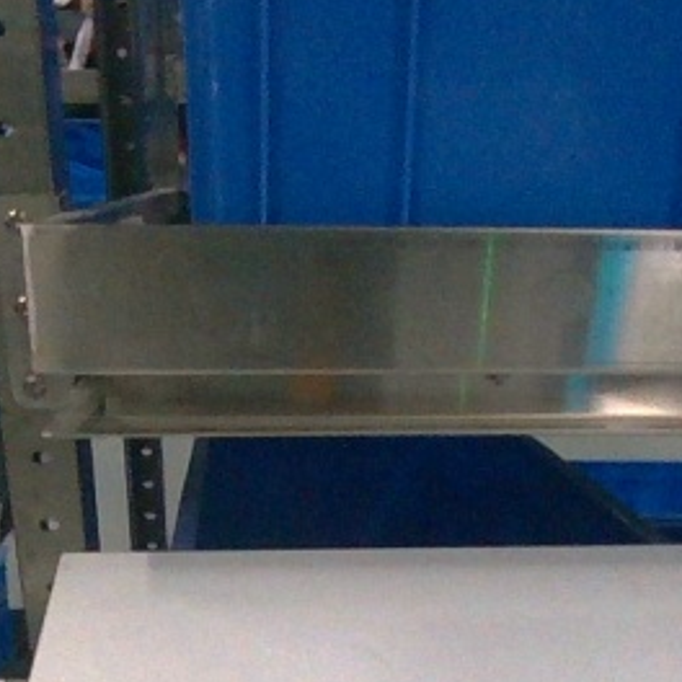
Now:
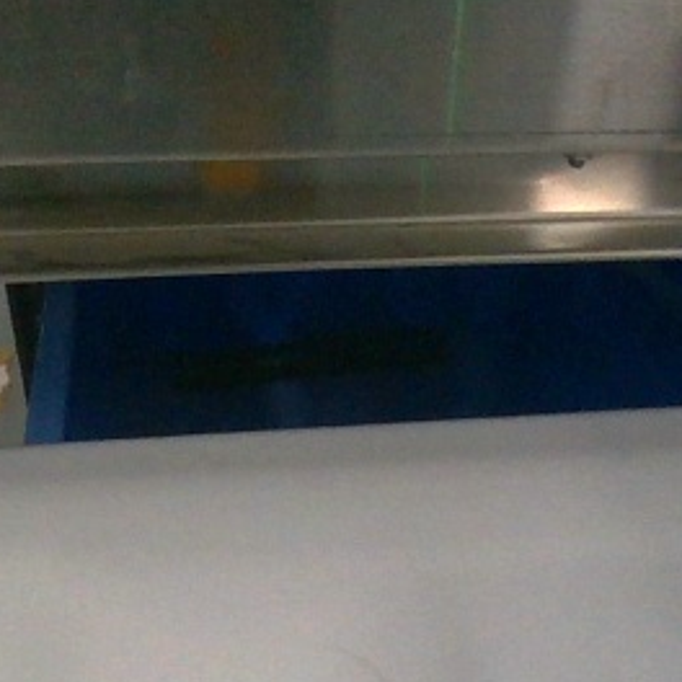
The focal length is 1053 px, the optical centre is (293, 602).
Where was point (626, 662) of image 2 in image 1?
[540, 663]
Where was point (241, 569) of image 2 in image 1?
[304, 612]
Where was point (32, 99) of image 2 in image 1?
[205, 338]
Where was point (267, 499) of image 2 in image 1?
[322, 581]
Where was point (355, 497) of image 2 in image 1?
[378, 582]
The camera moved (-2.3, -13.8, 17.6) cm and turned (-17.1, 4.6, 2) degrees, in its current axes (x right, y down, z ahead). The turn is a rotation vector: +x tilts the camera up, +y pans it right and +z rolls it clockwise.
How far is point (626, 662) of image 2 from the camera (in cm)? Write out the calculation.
Same point in image 1: (540, 663)
Lens distortion: small
With the camera's turn undone = (540, 663) rotated by (17.1, -4.6, -2) degrees = (454, 338)
Disparity in y = 338 - 662 = -324 px
Pixels from centre = 338 - 602 = -264 px
Depth = (focal length * move down - pixels from centre * move ahead) / disparity = (1053 * (-13.8) - (-264) * 17.6) / (-324) = (-14531.4 - (-4646.4)) / (-324) = -9885 / (-324) = 30.5 cm
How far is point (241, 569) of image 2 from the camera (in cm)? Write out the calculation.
Same point in image 1: (304, 612)
Lens distortion: small
With the camera's turn undone = (304, 612) rotated by (17.1, -4.6, -2) degrees = (212, 290)
Disparity in y = 290 - 569 = -279 px
Pixels from centre = 290 - 602 = -312 px
Depth = (focal length * move down - pixels from centre * move ahead) / disparity = (1053 * (-13.8) - (-312) * 17.6) / (-279) = (-14531.4 - (-5491.2)) / (-279) = -9040.2 / (-279) = 32.4 cm
